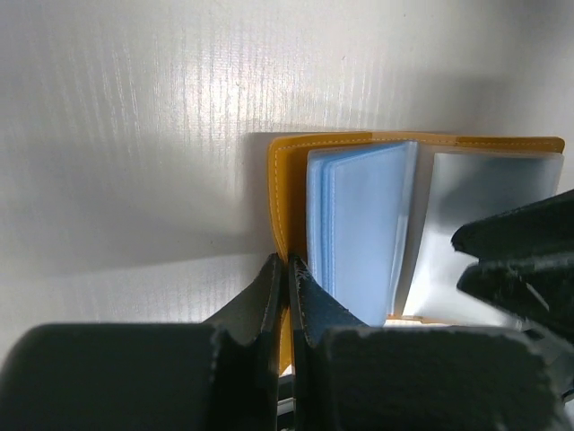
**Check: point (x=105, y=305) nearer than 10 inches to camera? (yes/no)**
yes

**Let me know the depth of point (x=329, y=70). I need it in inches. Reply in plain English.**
I'd say 5.4 inches.

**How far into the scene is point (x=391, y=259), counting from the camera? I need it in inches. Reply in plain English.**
About 6.6 inches.

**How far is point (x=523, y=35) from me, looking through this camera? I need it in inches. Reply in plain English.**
Somewhere near 6.8 inches.

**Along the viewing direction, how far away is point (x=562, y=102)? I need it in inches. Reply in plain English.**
Looks like 7.9 inches.

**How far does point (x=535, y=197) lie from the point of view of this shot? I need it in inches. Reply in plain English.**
About 6.1 inches from the camera.

